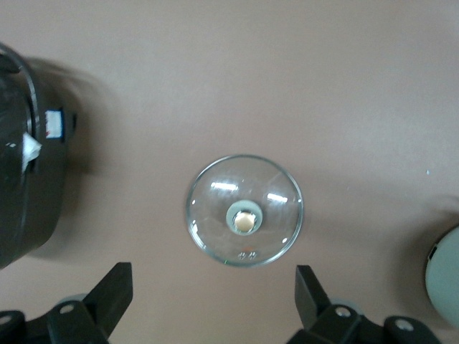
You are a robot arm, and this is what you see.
Query: side-to-side offset of the lid seen at (244, 202) from fingertips
(Unit: cm)
Result: Right: 3.5 cm
Query: Looking down the gripper's axis, how far ahead of the tips is the lid seen at (244, 202) (cm)?
Result: 38.2 cm
